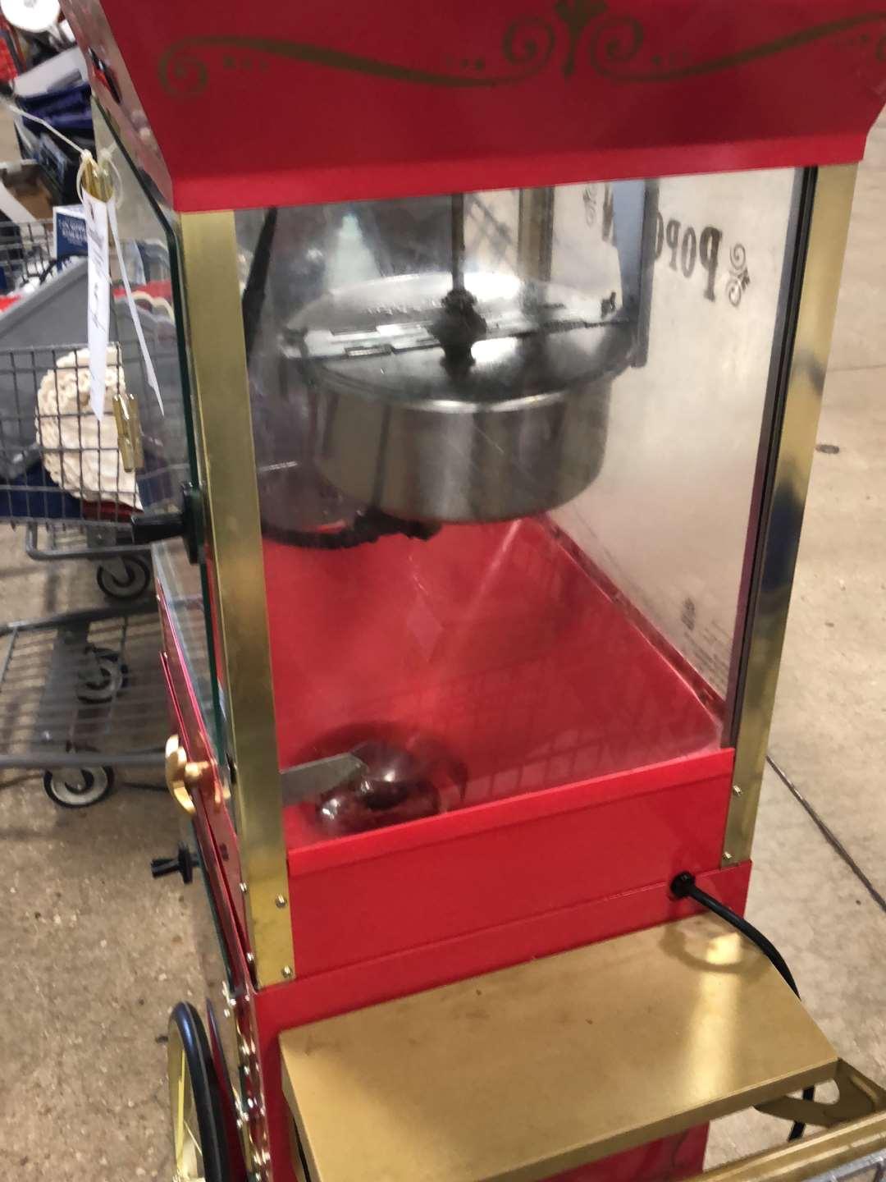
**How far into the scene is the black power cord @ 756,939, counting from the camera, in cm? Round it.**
Roughly 105 centimeters from the viewpoint.

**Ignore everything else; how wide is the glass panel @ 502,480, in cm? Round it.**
About 32 centimeters across.

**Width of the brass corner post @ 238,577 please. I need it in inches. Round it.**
I'd put it at 1 inch.

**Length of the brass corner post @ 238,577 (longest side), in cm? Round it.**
I make the brass corner post @ 238,577 about 40 centimeters.

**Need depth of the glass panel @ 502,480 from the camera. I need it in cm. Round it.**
It's 97 centimeters away.

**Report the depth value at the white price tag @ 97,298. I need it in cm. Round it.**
Somewhere near 101 centimeters.

